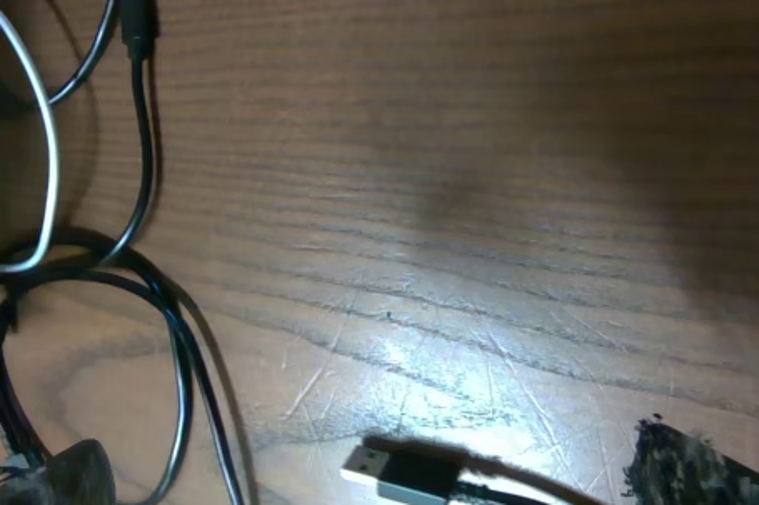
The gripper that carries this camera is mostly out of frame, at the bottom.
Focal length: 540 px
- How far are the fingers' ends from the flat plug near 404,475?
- 7.3 cm
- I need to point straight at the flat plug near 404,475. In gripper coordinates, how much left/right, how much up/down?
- right by 1.4 cm and down by 4.6 cm
